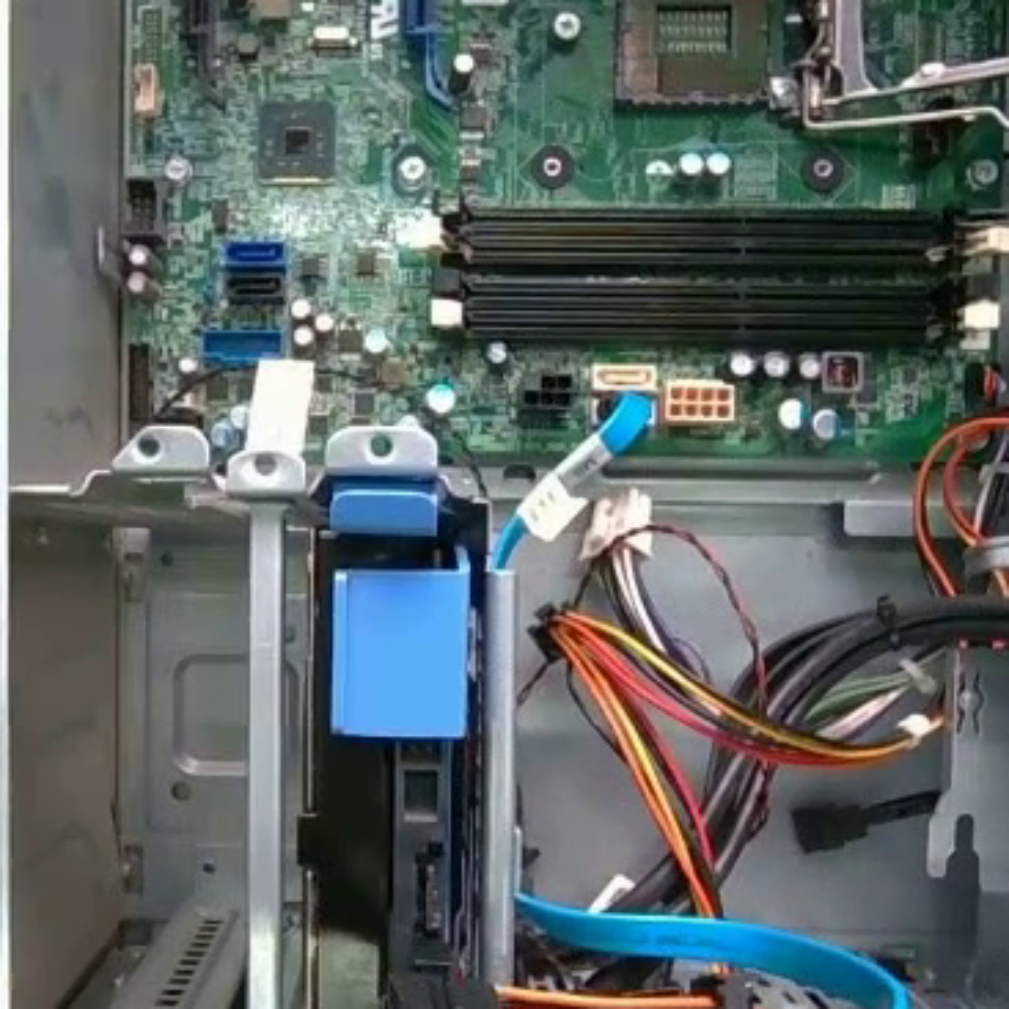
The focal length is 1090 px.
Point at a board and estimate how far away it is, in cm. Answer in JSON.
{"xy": [356, 224], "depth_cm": 30.3}
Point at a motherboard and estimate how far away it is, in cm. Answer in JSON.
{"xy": [515, 180], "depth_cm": 30.1}
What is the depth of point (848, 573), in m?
0.313
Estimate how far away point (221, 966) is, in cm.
26.9
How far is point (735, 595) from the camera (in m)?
0.313
